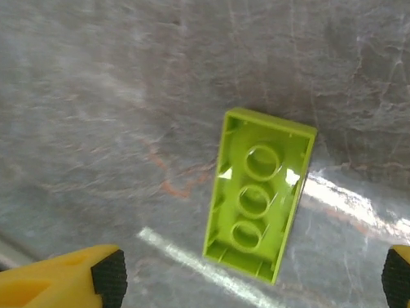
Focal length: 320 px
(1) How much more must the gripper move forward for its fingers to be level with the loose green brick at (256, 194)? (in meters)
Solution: Looks like 0.033 meters.
